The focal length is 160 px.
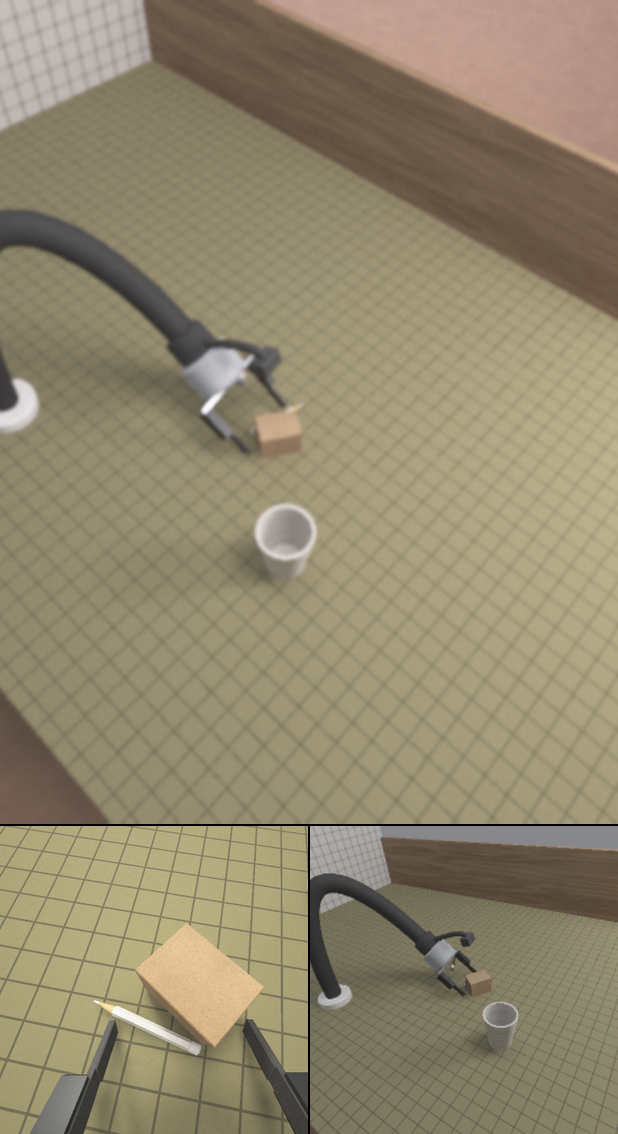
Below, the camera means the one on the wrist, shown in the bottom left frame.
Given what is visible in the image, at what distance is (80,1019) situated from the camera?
13.8cm

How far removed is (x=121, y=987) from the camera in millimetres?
143

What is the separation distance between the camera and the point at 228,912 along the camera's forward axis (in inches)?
6.12

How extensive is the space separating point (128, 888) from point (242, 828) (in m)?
0.161

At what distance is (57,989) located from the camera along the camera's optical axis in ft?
0.482

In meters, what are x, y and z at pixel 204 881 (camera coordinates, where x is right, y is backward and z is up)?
(0.054, -0.168, 0.105)

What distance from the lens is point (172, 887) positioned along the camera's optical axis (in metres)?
0.169

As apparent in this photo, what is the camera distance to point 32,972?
0.503ft

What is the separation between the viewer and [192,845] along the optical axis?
0.183 metres

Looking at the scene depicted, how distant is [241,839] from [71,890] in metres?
0.201

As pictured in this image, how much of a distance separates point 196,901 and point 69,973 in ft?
0.457

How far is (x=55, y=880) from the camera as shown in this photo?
0.596 feet

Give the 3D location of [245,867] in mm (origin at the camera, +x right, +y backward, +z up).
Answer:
(101, -169, 124)

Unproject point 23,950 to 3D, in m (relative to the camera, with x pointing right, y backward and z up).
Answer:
(-0.118, -0.161, 0.027)

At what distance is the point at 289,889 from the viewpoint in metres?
0.157

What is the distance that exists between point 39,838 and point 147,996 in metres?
0.227
